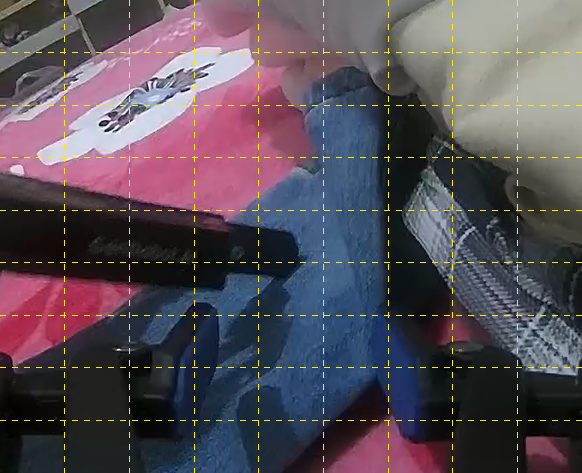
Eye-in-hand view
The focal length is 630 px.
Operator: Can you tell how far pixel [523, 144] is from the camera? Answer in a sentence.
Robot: From where the picture was taken, pixel [523, 144] is about 97 millimeters away.
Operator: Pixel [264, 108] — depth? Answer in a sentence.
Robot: Pixel [264, 108] has a depth from the camera of 445 millimeters.
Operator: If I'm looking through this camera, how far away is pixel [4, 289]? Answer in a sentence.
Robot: Seen from the camera, pixel [4, 289] lies at a depth of 359 millimeters.
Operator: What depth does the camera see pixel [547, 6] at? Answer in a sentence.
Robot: Seen from the camera, pixel [547, 6] lies at a depth of 120 millimeters.
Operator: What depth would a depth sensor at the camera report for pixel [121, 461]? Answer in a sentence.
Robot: Pixel [121, 461] lies at roughly 67 millimeters from the camera.
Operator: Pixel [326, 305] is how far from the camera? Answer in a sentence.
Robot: Pixel [326, 305] is at a depth of 212 millimeters.
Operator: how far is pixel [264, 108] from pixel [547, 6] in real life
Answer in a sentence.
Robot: Taking depth into account, pixel [547, 6] and pixel [264, 108] are 335 millimeters apart.
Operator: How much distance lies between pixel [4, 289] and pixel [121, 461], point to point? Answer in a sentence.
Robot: The estimated distance from pixel [121, 461] to pixel [4, 289] is 330 millimeters.
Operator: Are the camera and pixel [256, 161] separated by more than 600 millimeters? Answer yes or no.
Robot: No.
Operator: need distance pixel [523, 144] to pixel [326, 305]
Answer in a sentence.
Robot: The estimated distance from pixel [326, 305] to pixel [523, 144] is 123 millimeters.
